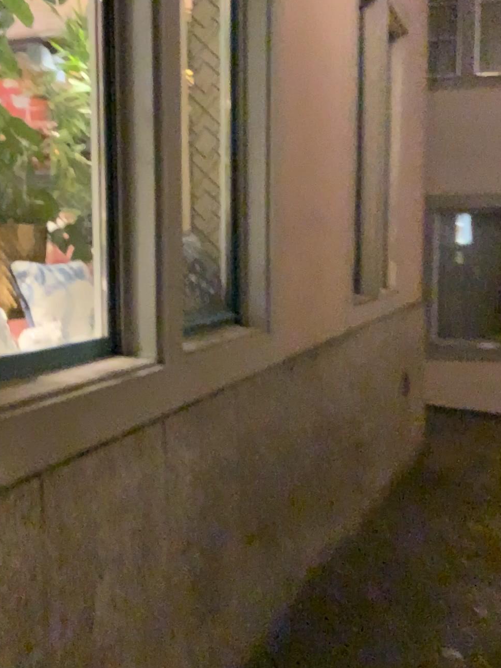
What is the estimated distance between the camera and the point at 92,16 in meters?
2.28

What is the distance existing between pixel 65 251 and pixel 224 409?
0.79 meters

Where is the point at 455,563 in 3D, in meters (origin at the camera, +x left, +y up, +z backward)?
(-1.12, -1.26, -4.58)

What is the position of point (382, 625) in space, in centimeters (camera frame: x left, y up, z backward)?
(-57, -127, -364)

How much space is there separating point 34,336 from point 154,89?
774 mm

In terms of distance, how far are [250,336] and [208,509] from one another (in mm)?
713

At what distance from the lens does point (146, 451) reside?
223 centimetres

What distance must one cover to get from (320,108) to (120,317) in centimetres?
201

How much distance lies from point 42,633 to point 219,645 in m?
1.15

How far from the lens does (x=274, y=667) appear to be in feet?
10.3

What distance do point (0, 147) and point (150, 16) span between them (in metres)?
0.60

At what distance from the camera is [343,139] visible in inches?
175

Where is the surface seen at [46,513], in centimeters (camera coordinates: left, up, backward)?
(43, -38, -175)

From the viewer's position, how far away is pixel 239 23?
3.25 meters

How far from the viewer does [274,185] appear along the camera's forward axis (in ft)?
11.0

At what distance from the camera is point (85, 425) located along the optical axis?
1923 mm

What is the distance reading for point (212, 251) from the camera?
3.18m

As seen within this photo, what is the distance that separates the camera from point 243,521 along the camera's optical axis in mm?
2970
